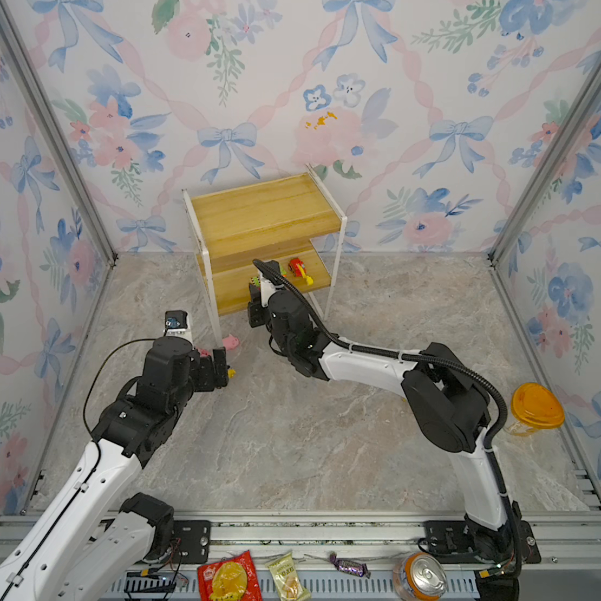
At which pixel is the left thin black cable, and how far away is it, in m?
(122, 345), 0.615 m
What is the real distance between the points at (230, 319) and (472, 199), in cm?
74.5
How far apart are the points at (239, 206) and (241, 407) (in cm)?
45.4
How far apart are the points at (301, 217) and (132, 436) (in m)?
0.526
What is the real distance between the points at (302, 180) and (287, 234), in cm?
19.8
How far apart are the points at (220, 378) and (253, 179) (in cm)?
58.2
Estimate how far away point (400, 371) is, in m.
0.571
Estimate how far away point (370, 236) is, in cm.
123.0
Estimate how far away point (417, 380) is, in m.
0.541
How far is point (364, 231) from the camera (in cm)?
121.5
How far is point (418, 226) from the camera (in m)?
1.196
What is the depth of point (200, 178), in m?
1.070
